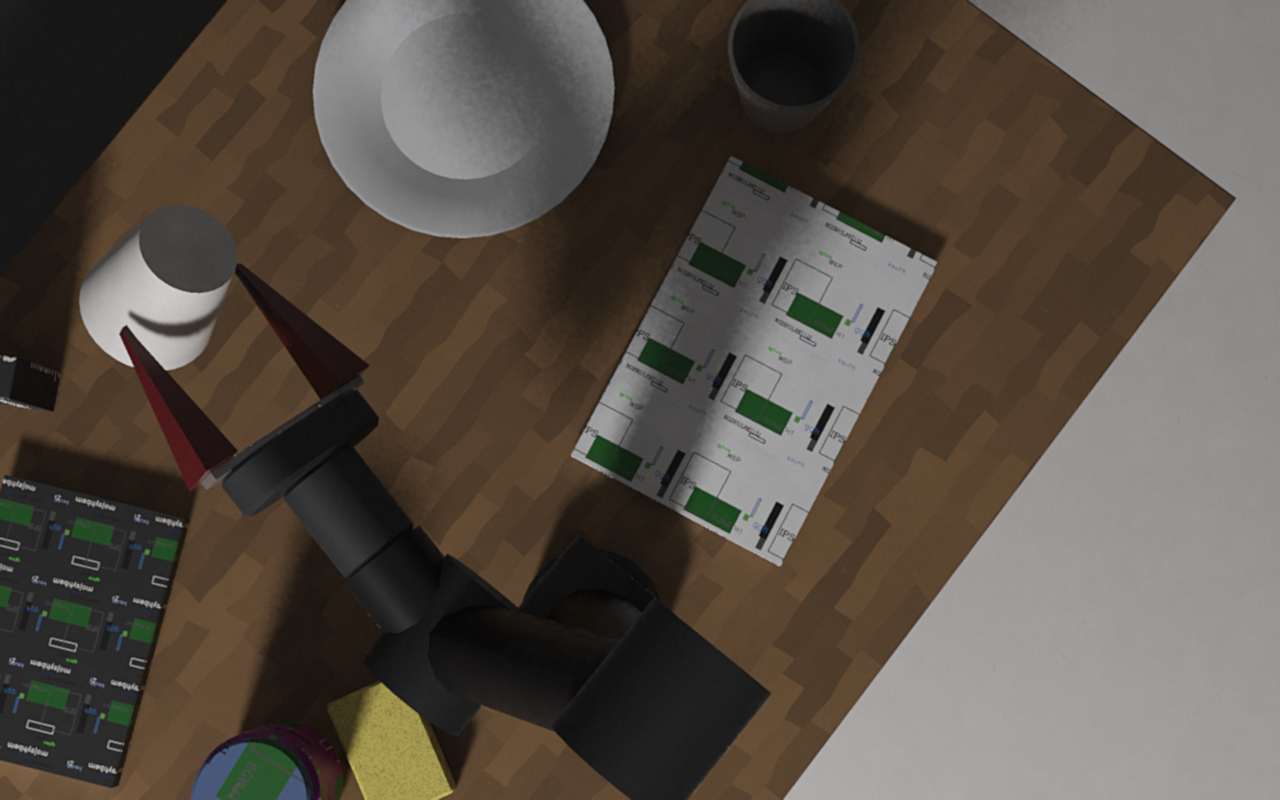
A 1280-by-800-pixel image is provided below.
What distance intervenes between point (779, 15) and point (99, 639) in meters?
0.640

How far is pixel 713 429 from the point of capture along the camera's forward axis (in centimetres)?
124.3

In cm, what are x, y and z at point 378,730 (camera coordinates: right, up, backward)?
(-17.9, -22.6, -120.6)

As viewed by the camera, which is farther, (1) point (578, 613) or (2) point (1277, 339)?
(2) point (1277, 339)

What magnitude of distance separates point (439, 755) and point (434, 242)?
0.362 meters

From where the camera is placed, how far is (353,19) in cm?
127.0

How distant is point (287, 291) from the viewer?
1.266 metres

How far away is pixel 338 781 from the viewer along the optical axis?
3.959ft

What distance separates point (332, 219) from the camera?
1271 millimetres

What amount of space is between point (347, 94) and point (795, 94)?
32.3 centimetres

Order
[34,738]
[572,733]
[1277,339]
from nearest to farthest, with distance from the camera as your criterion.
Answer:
[572,733]
[34,738]
[1277,339]

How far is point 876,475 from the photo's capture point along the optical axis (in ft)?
4.098

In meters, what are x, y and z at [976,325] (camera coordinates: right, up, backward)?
(0.241, 0.053, -1.260)

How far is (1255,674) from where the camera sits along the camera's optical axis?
6.757 feet

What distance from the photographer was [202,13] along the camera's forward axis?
1.918 meters

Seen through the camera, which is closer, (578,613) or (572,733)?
(572,733)

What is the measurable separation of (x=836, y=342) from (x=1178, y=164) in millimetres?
282
